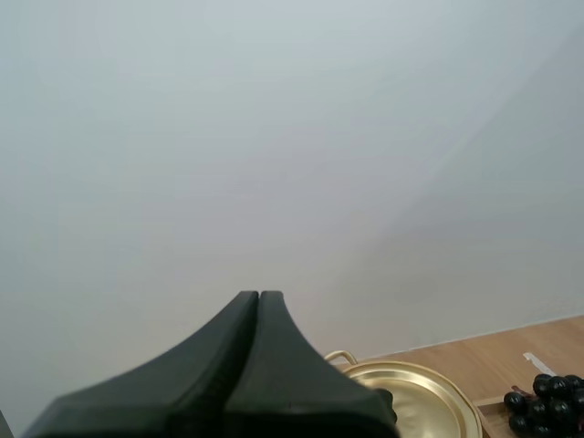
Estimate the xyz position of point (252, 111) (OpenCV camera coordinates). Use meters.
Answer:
(-0.057, -0.131, 0.457)

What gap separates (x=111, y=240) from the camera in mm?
490

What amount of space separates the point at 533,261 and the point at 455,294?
0.125 metres

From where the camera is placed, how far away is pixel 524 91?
0.472m

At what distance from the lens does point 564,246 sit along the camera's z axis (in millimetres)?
525

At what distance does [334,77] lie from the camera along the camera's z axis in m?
0.452

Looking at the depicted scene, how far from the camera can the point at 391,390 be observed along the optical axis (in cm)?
37.9

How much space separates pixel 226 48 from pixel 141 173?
19.4 cm

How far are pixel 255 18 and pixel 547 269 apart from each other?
544 mm

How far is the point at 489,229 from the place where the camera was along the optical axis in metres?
0.514

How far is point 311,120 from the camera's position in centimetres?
46.6

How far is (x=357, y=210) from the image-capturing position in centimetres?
49.8

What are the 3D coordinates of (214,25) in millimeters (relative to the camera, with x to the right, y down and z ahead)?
(-98, -227, 424)

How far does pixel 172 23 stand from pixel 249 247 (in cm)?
29.8

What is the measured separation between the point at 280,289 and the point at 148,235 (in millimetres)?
201

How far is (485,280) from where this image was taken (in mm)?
531

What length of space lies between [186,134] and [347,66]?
22.3cm

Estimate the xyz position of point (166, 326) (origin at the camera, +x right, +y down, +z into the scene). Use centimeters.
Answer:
(-19.2, 16.6, 52.5)
